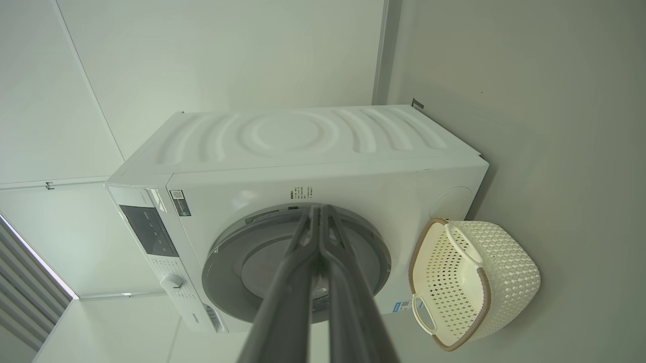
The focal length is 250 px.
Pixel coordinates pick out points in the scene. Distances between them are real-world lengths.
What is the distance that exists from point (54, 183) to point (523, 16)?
1.802 meters

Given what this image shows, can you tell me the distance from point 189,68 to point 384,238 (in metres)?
0.930

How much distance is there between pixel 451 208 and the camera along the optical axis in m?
0.611

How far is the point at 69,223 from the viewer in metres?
1.232

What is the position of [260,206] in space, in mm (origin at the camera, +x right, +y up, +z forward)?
(-127, -55, 520)

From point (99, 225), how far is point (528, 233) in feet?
5.745

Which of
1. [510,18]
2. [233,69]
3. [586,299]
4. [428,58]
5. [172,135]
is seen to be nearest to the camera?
[586,299]

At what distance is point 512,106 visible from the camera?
52.1 centimetres

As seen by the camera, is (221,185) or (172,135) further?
(172,135)

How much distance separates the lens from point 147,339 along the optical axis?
1.356 meters

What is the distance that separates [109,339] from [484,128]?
6.675 ft

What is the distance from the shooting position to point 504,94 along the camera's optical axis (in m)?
0.537

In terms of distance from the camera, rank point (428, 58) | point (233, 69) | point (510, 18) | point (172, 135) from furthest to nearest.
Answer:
point (233, 69)
point (428, 58)
point (172, 135)
point (510, 18)

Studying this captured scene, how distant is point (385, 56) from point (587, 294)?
3.141 feet

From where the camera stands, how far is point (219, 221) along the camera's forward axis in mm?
527

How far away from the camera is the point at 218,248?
1.762 feet

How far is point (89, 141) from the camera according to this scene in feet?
3.397

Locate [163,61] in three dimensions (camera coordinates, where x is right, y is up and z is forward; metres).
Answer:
(-0.592, 0.445, 0.918)

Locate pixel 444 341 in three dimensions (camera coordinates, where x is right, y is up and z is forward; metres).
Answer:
(0.295, -0.386, 0.582)

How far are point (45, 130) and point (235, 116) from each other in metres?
0.947

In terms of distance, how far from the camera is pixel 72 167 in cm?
108.3

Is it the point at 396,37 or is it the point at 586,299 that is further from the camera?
the point at 396,37

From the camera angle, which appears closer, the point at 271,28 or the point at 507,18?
the point at 507,18
